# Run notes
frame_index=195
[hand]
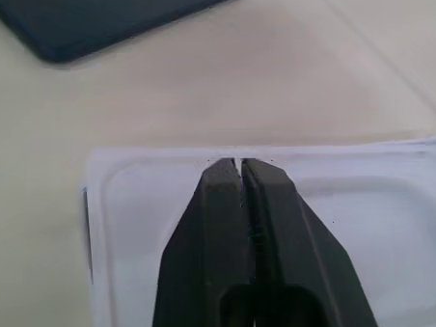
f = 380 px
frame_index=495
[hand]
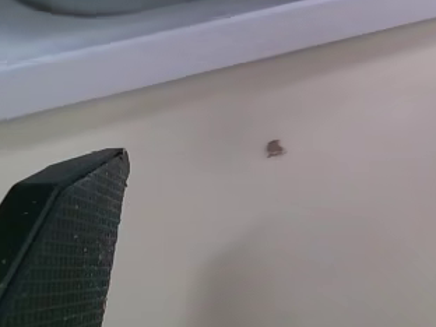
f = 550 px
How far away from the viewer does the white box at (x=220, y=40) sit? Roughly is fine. 16 centimetres
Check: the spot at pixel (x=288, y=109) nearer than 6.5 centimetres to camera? Nope
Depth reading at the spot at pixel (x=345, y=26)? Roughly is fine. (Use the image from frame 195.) 30 centimetres
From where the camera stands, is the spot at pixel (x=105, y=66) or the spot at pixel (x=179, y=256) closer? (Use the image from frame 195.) The spot at pixel (x=179, y=256)
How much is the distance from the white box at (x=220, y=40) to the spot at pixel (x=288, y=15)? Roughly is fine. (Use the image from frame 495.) 2 centimetres
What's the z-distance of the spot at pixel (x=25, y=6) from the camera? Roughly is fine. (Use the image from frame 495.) 17 centimetres
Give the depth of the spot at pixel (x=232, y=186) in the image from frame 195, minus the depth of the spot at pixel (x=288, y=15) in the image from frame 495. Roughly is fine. -8 centimetres
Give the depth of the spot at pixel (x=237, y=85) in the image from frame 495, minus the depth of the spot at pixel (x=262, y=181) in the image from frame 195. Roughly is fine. 9 centimetres
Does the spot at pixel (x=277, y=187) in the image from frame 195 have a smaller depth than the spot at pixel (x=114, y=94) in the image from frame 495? Yep
